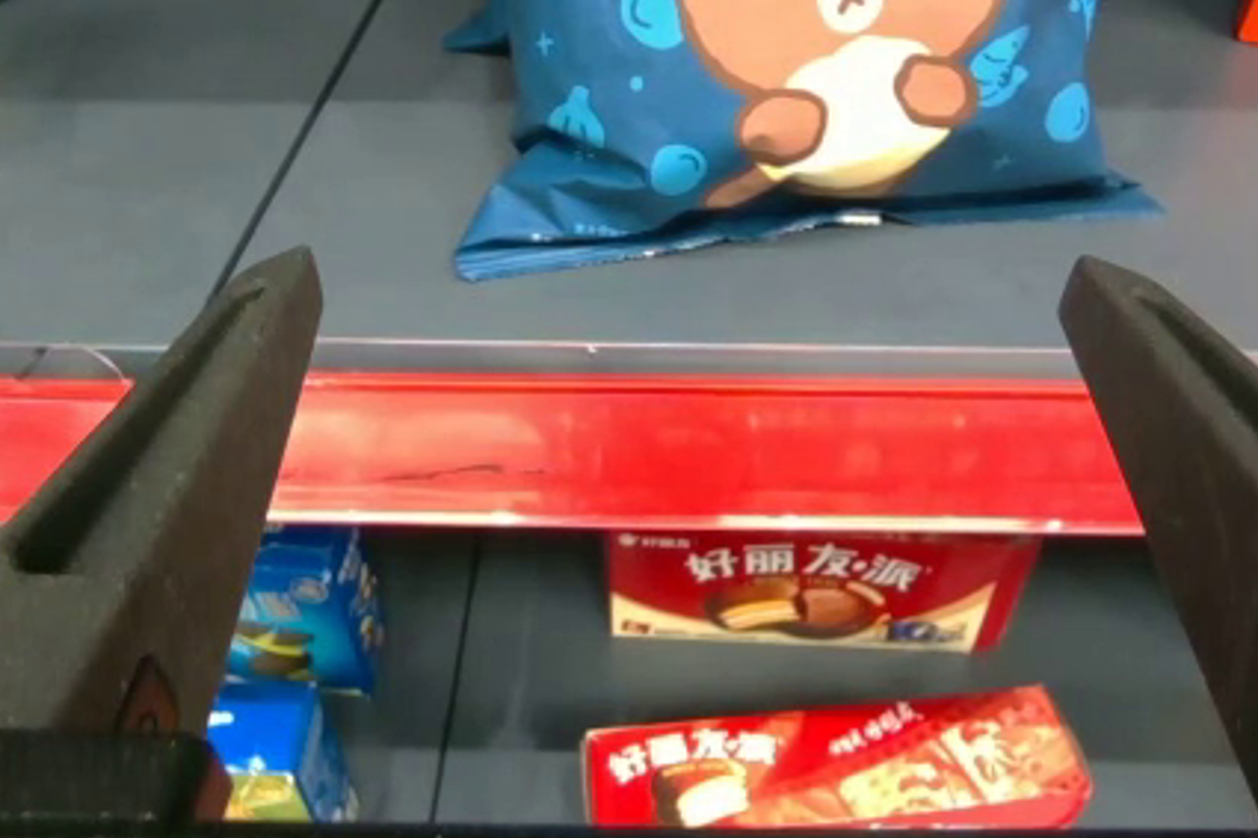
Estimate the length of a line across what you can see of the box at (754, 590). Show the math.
Physical span: about 25.6 cm
Edges: (610, 588), (1019, 594)
Apparent span = sqrt((1019 - 610)^2 + (594 - 588)^2) = 409 px
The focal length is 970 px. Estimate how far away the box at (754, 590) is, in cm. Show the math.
Depth = focal length * physical span / apparent span = 970 * 25.6 / 409 = 60.7 cm
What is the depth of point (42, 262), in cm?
29.0
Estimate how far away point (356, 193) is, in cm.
32.0
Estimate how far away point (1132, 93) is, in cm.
36.6
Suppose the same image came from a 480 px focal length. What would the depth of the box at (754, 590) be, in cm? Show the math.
Depth = focal length * physical span / apparent span = 480 * 25.6 / 409 = 30.0 cm
